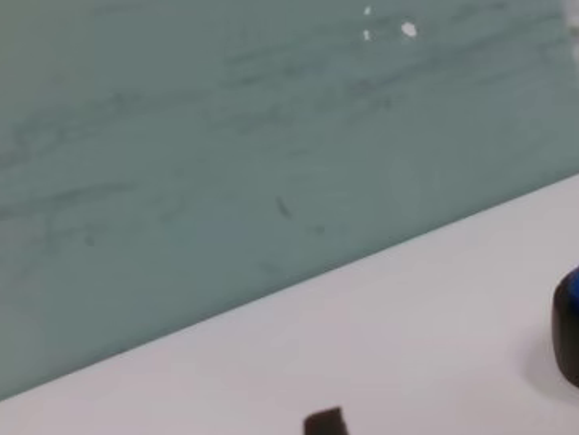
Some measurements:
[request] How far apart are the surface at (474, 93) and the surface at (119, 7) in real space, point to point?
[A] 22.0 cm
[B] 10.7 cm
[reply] A
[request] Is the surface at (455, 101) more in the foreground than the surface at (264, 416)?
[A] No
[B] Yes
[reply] A
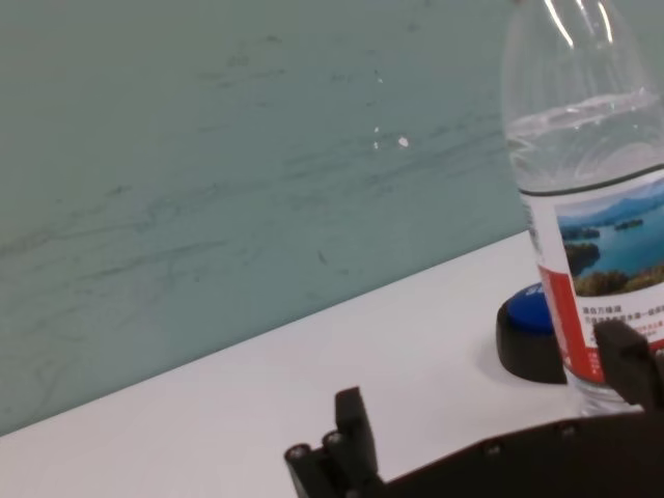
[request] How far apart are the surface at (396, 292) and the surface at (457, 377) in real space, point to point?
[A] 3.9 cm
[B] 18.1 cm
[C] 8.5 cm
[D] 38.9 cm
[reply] B
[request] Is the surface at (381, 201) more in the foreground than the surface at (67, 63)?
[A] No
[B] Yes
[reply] A
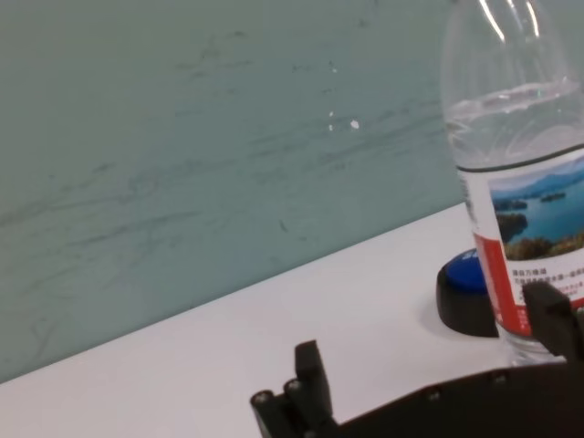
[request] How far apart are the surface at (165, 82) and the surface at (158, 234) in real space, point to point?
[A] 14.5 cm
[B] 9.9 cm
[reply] A
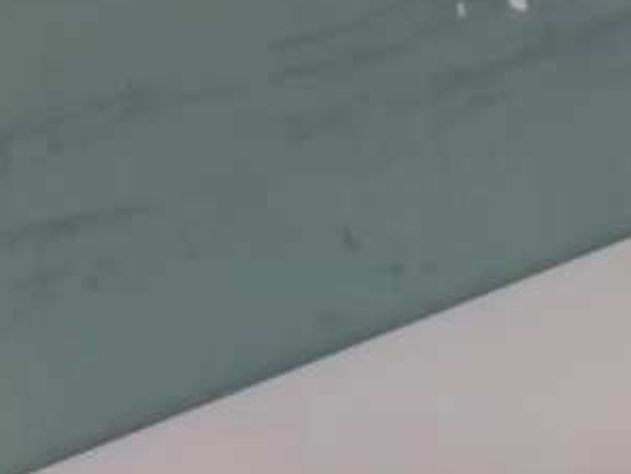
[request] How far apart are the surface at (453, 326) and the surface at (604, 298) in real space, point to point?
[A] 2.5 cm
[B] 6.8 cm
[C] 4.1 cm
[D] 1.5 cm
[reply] B
